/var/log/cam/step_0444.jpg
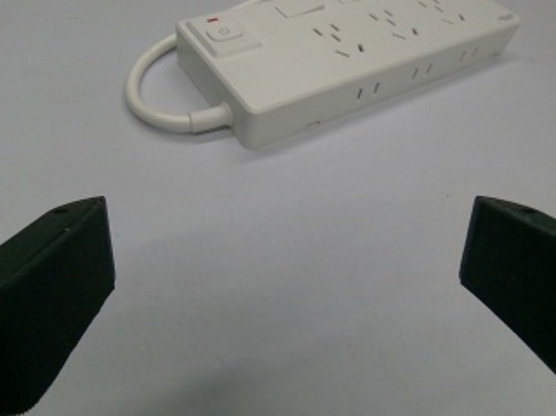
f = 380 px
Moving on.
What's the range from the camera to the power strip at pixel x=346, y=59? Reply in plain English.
From where the picture was taken, the power strip at pixel x=346, y=59 is about 20.7 centimeters away.
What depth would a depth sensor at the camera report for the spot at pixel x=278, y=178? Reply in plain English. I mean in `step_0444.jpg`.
The spot at pixel x=278, y=178 sits 18.4 centimeters from the camera.
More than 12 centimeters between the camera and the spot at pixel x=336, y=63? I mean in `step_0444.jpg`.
Yes.
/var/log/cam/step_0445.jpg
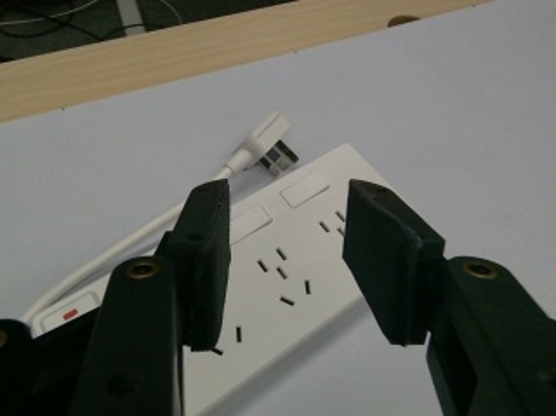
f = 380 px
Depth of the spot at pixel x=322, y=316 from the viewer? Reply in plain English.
The depth at the spot at pixel x=322, y=316 is 19.7 centimeters.
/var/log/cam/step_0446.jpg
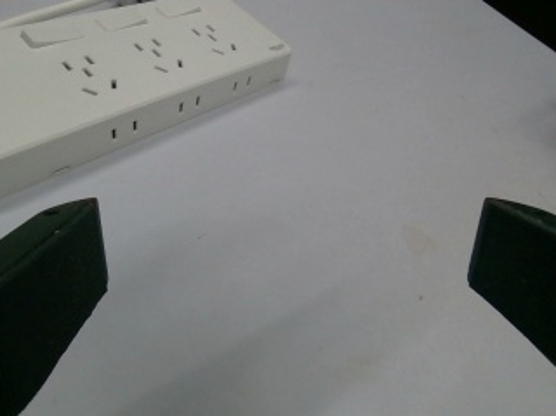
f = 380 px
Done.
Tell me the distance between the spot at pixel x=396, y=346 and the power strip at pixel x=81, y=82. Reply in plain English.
The direct distance between the spot at pixel x=396, y=346 and the power strip at pixel x=81, y=82 works out to 20.9 centimeters.
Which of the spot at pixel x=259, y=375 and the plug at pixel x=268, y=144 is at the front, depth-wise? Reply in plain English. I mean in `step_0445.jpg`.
In the comparison between the spot at pixel x=259, y=375 and the plug at pixel x=268, y=144, the closer to the camera is the spot at pixel x=259, y=375.
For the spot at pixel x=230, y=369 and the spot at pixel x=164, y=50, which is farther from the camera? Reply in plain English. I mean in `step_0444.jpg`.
Comparing the spot at pixel x=230, y=369 with the spot at pixel x=164, y=50, the object at greater depth is the spot at pixel x=164, y=50.
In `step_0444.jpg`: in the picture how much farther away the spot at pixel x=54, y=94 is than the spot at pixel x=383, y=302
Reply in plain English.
The spot at pixel x=54, y=94 is farther from the camera than the spot at pixel x=383, y=302 by 4.6 centimeters.
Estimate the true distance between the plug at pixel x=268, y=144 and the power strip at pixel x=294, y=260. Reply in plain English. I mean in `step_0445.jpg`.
The straight-line distance between the plug at pixel x=268, y=144 and the power strip at pixel x=294, y=260 is 7.8 centimeters.
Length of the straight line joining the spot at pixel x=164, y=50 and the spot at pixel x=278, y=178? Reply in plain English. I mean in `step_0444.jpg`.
Measured point to point, the spot at pixel x=164, y=50 and the spot at pixel x=278, y=178 are 11.5 centimeters apart.
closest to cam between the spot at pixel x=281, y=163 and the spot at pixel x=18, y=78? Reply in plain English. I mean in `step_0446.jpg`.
Comparing the spot at pixel x=281, y=163 with the spot at pixel x=18, y=78, the nearer to the camera is the spot at pixel x=18, y=78.
